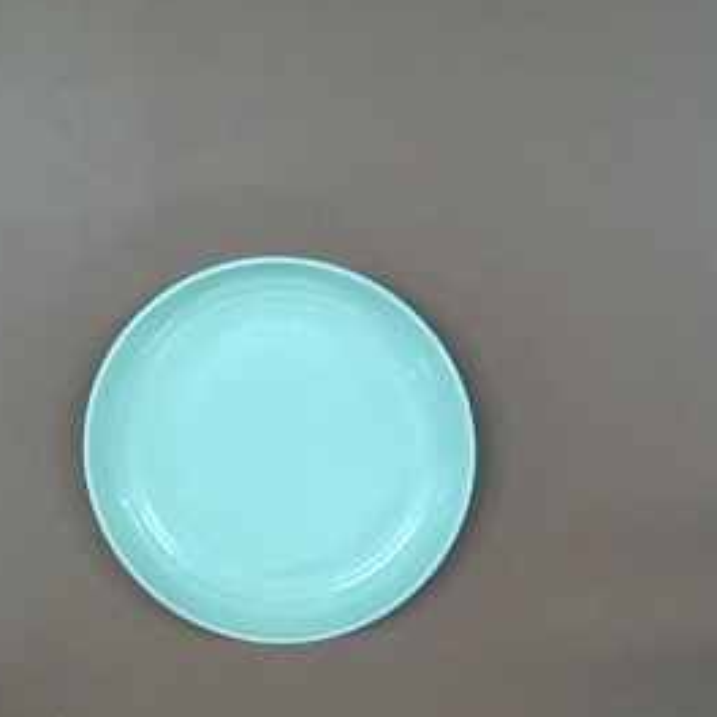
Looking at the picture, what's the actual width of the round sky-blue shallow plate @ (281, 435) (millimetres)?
198 mm
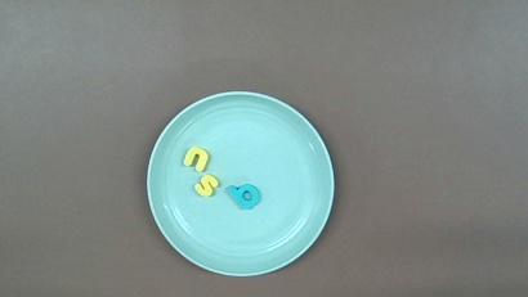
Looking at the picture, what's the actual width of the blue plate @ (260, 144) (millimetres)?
198 mm
